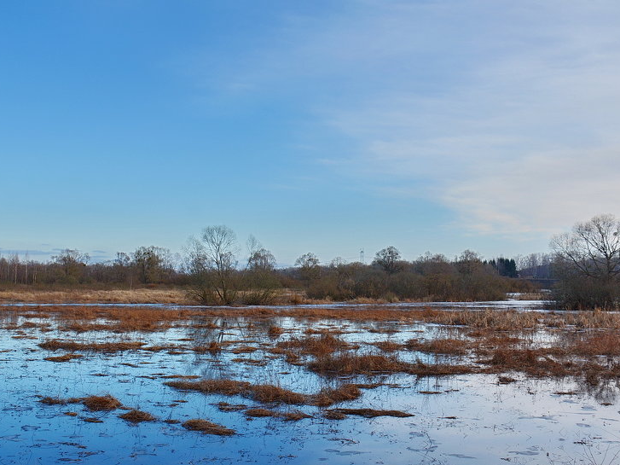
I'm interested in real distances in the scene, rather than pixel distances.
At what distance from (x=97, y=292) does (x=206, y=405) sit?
208ft

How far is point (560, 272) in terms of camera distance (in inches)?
2431

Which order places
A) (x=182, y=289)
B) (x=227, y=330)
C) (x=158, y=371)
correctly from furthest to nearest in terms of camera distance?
(x=182, y=289)
(x=227, y=330)
(x=158, y=371)

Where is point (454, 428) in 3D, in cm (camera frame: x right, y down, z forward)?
(262, 362, 1143)

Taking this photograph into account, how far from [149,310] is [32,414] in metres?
32.5

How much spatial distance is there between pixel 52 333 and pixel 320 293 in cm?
4506

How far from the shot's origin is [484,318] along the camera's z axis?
35381 mm

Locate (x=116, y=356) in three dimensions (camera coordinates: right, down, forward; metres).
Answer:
(-6.57, 4.21, 19.87)

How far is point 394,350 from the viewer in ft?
73.2

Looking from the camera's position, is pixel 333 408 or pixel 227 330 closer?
pixel 333 408

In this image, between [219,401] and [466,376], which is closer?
[219,401]

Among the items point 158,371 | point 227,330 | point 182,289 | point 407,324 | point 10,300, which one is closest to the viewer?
point 158,371

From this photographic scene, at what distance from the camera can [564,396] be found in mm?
14980

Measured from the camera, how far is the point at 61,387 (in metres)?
13.9

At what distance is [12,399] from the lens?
1239cm

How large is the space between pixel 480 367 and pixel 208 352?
8.97 m

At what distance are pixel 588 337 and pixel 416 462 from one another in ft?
67.1

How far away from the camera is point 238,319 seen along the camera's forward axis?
127 ft

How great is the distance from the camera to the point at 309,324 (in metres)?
35.1

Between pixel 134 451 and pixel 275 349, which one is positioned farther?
pixel 275 349

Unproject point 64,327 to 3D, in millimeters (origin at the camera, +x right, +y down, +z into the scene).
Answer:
(-12414, 4796, 29360)

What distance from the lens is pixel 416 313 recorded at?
4492 cm

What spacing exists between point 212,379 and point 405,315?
29.2 metres
